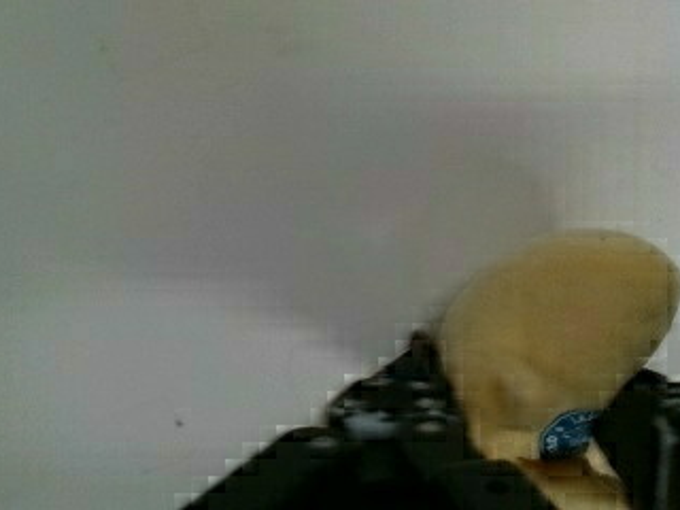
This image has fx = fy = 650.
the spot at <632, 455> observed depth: 5.4 in
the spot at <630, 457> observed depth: 5.5 in
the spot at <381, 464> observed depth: 4.3 in
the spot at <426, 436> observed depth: 4.2 in
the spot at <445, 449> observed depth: 4.1 in
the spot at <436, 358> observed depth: 5.8 in
